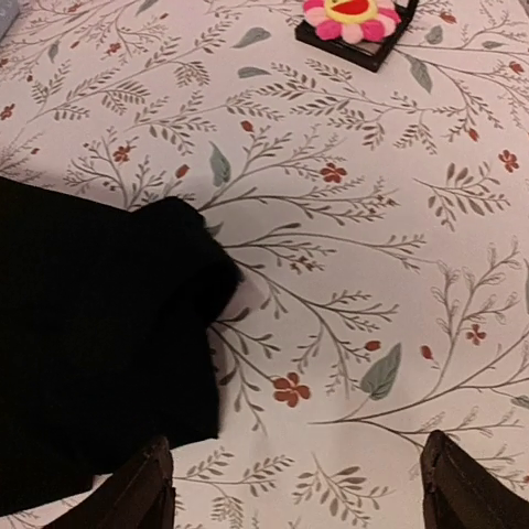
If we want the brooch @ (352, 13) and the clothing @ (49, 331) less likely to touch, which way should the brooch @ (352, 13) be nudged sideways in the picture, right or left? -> right
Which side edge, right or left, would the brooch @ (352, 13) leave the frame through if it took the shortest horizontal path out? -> right
